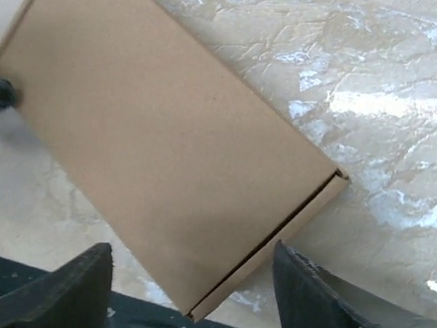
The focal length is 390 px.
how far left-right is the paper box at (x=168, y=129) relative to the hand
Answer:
1.1 cm left.
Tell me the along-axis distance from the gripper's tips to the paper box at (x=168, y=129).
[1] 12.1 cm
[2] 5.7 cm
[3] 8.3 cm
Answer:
2
